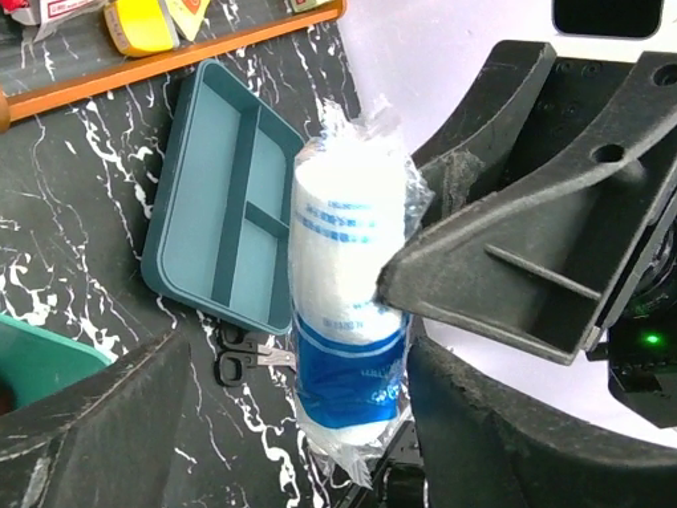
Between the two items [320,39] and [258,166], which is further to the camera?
[320,39]

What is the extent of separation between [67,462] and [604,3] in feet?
0.752

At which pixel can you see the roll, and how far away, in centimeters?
[348, 287], 12.9 centimeters

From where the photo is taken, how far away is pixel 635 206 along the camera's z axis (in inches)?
6.56

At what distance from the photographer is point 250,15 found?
0.547 metres

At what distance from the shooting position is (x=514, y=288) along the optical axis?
0.161m

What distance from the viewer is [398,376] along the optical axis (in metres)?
0.153

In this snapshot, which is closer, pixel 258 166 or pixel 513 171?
pixel 513 171

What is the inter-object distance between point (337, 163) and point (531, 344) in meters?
0.086

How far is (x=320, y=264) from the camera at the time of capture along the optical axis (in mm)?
128

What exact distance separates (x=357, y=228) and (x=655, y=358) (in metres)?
0.208

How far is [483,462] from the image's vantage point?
8.4 cm

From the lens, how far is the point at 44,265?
1.047 ft

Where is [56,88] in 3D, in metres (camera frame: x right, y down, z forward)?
(-0.179, -0.106, 0.321)

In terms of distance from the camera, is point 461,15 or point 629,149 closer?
point 629,149

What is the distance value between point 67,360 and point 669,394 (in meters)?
0.286

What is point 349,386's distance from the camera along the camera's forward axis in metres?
0.144

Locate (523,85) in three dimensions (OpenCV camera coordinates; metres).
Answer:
(0.064, -0.059, 0.189)
